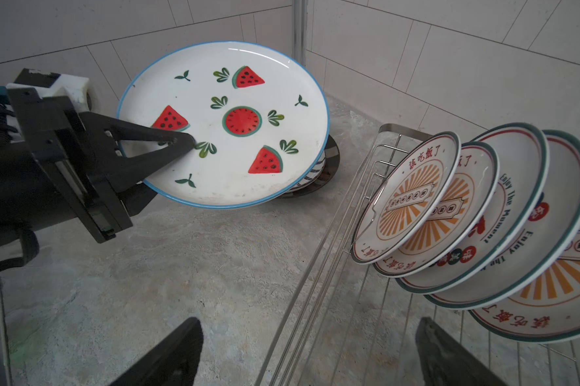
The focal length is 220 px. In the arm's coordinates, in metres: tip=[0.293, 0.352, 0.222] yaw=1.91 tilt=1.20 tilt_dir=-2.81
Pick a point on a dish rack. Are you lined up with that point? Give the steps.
Dish rack: at (344, 340)
Where the gripper would land if lowered vertically: (296, 383)
Error right in the image ≈ 0.058 m
Error up in the image ≈ 0.039 m
Image right, in the arm's axes = (cos(yaw), sin(yaw)) = (cos(1.91), sin(1.91)) = (-0.333, 0.943)
Image up, in the arm's axes = (-sin(yaw), cos(yaw)) = (-0.943, -0.333)
Move = error right * image right + error up * image up = 0.058 * (-0.333, 0.943) + 0.039 * (-0.943, -0.333) = (-0.056, 0.042) m
Target = tip + move = (0.293, 0.352) + (-0.056, 0.042) = (0.237, 0.394) m
Length of the move = sqrt((-0.056)^2 + 0.042^2) = 0.070 m
Lined up (within 0.02 m)? 0.070 >= 0.02, so no
